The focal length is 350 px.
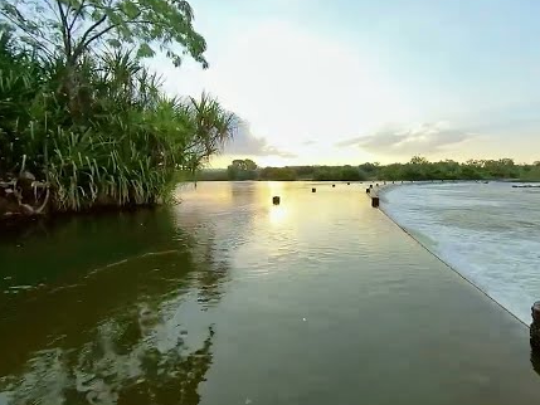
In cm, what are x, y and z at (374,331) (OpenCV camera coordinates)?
(90, 109, 297)

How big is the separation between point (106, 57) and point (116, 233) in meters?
7.17

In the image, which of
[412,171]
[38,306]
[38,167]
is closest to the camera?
[38,306]

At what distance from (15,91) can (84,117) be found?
203 centimetres

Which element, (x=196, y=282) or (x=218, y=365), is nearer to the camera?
(x=218, y=365)

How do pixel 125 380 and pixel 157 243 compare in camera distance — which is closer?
pixel 125 380

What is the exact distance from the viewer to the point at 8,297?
164 inches

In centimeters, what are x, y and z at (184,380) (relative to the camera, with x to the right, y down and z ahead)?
(-52, 111, 239)

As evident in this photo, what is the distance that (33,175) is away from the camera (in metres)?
9.40

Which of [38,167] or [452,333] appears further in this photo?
[38,167]

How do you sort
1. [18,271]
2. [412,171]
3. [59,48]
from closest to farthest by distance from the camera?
[18,271] < [59,48] < [412,171]

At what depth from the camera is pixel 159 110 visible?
13035 millimetres

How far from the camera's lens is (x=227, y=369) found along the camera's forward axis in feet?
8.20

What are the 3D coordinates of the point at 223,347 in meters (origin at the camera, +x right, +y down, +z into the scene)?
(-0.33, 1.10, 2.84)

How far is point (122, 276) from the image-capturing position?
4910 mm

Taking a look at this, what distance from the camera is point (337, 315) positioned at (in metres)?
3.36

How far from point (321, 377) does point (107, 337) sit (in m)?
1.79

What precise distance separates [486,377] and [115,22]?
13447 mm

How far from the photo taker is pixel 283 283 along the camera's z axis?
14.5 ft

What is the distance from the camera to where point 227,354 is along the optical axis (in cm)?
272

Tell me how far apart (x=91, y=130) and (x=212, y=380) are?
1029cm

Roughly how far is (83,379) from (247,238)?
5188mm

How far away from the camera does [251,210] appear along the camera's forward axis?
13.3 m
